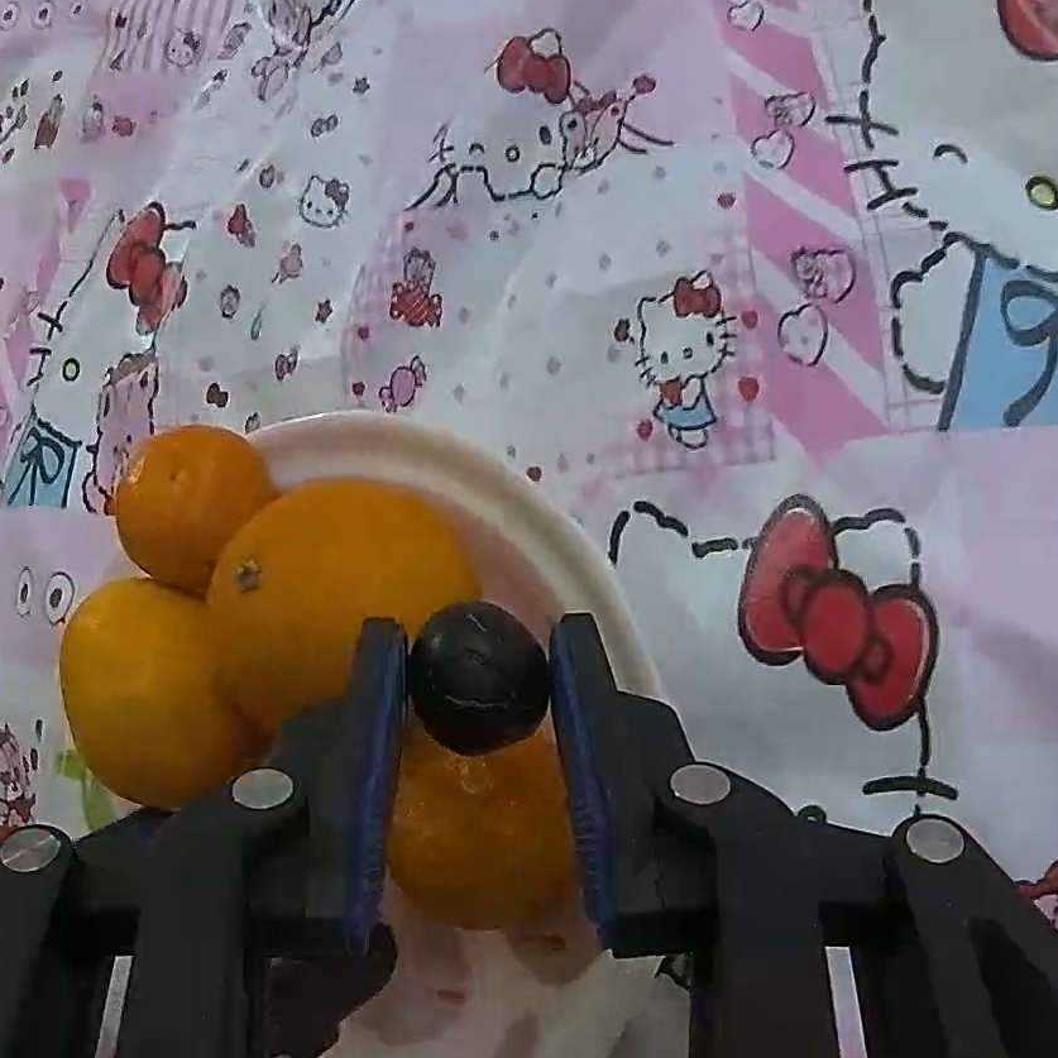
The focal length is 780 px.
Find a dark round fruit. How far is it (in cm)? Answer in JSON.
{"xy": [479, 666], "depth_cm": 11.4}
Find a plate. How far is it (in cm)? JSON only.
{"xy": [487, 1032], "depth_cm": 13.8}
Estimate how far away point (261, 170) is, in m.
0.248
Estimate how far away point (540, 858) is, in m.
0.132
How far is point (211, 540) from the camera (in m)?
0.182
